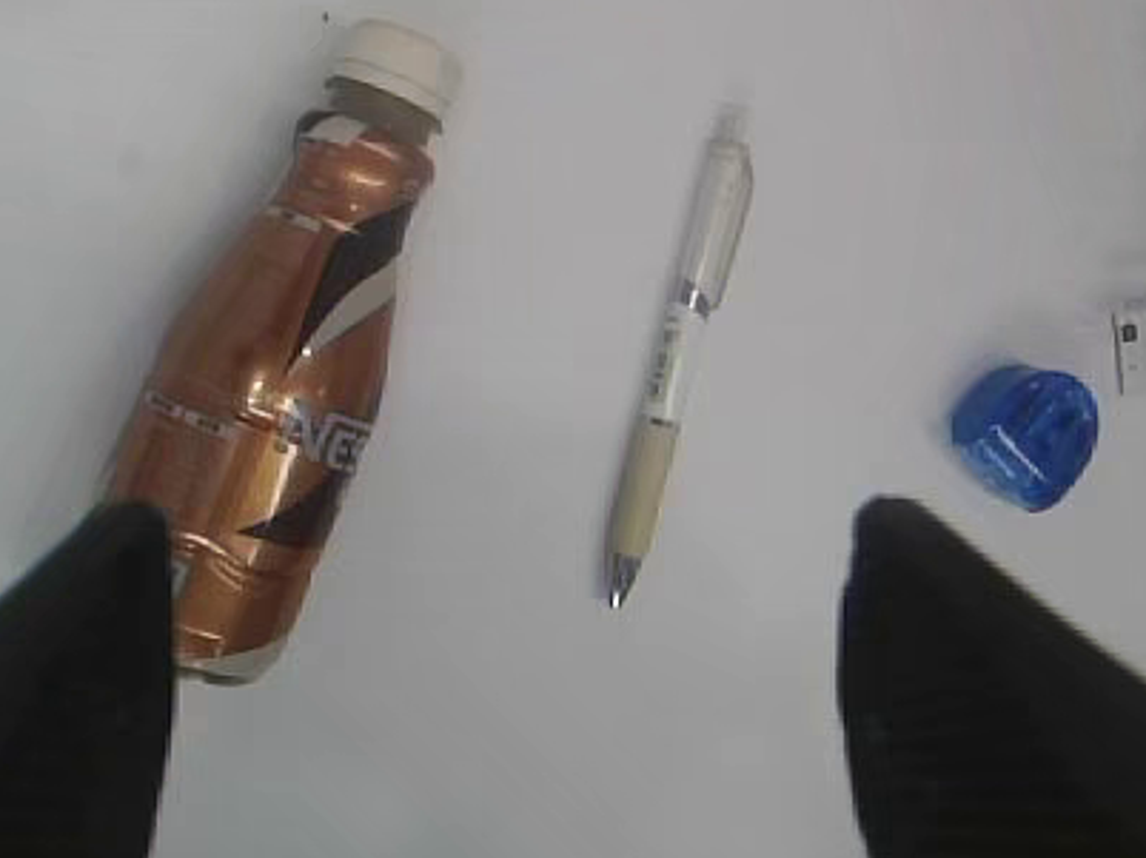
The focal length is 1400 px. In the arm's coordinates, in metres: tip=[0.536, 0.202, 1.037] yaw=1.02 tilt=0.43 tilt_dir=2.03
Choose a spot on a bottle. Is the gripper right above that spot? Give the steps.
Bottle: at (243, 437)
Where the gripper would land: (279, 362)
Gap right in the picture: about -0.008 m
Gap up in the picture: about -0.017 m
Picture right, in the arm's axes = (cos(yaw), sin(yaw)) = (cos(1.02), sin(1.02)) = (0.523, 0.852)
Picture up, in the arm's axes = (-sin(yaw), cos(yaw)) = (-0.852, 0.523)
Move = gap right * picture right + gap up * picture up = -0.008 * (0.523, 0.852) + (-0.017) * (-0.852, 0.523) = (0.010, -0.016) m
Target = tip + move = (0.536, 0.202) + (0.010, -0.016) = (0.546, 0.186) m
Distance to move = sqrt(0.010^2 + (-0.016)^2) = 0.019 m
Lined up (within 0.02 m)? 0.019 < 0.02, so yes
